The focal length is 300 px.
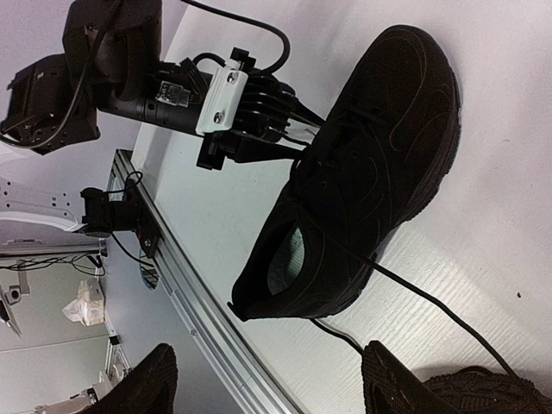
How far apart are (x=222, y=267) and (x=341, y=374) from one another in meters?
0.220

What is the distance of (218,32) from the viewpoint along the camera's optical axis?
0.433 metres

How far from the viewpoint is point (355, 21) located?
26.8cm

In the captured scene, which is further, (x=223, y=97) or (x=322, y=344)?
(x=322, y=344)

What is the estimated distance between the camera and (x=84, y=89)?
187mm

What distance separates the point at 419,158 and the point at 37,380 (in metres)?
2.284

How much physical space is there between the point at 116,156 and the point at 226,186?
0.417 metres

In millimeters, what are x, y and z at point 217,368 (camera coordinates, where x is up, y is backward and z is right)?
(-250, -411, -81)

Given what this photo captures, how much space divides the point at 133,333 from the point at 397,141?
2.434 ft

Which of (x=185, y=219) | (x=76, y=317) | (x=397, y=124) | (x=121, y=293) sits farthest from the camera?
(x=76, y=317)

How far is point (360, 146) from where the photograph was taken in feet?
0.629

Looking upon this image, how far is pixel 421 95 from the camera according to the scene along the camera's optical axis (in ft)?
0.593

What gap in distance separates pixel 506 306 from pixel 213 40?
53.1cm

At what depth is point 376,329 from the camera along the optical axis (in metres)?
0.260

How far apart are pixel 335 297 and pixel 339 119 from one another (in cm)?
14.3

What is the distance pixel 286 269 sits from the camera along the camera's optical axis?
0.883 ft

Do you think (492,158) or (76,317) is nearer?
(492,158)

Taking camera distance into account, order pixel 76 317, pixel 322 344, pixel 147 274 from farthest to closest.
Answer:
pixel 76 317
pixel 147 274
pixel 322 344

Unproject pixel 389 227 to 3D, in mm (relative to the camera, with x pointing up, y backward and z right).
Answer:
(-15, -214, 91)

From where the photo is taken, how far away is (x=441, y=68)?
177mm

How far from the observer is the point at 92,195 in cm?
48.3

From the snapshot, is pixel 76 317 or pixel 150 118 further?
pixel 76 317

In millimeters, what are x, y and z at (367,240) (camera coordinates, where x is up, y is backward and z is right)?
(-24, -209, 72)
